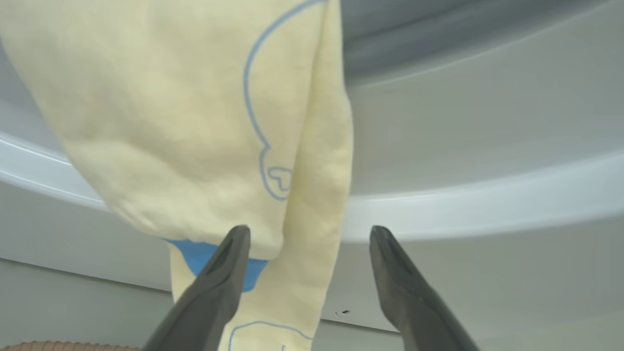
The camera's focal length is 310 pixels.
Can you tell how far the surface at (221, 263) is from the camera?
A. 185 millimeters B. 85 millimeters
B.
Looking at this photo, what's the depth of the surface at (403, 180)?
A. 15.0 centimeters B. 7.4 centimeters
A.
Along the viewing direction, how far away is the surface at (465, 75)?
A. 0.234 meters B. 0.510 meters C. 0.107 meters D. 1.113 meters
C.
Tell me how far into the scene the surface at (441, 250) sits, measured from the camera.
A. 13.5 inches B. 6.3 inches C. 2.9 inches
B.
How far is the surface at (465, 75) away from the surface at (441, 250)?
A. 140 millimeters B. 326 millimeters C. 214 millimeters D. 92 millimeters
D.
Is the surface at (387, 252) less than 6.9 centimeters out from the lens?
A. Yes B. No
B.
